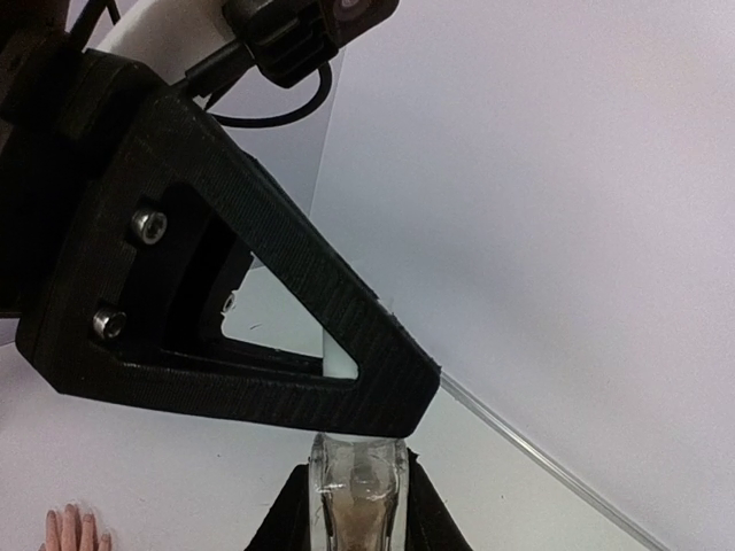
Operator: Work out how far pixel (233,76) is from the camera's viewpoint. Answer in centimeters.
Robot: 9.1 centimeters from the camera.
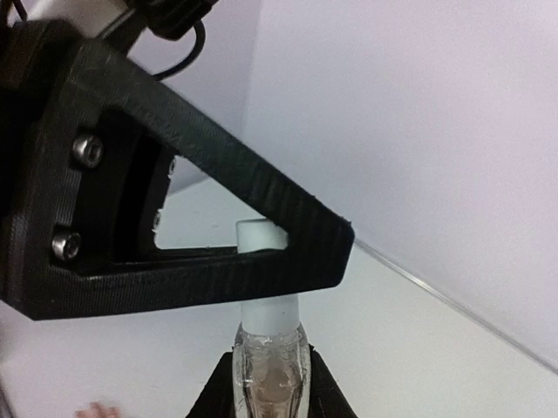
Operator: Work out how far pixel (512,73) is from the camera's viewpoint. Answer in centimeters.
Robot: 36.7 centimeters from the camera.
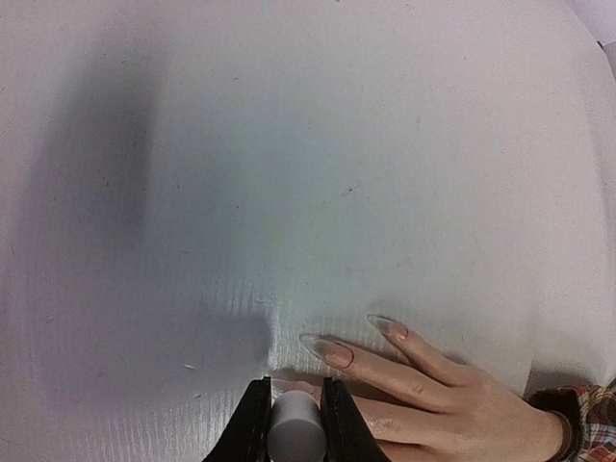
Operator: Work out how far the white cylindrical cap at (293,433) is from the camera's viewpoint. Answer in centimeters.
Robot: 6.4 centimeters from the camera.
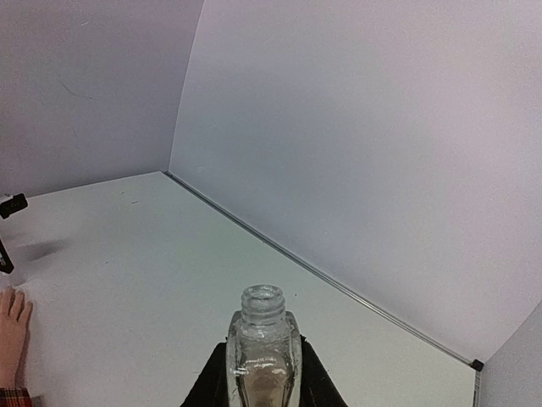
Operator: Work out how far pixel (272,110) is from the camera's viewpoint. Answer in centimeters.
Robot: 72.5 centimeters from the camera.
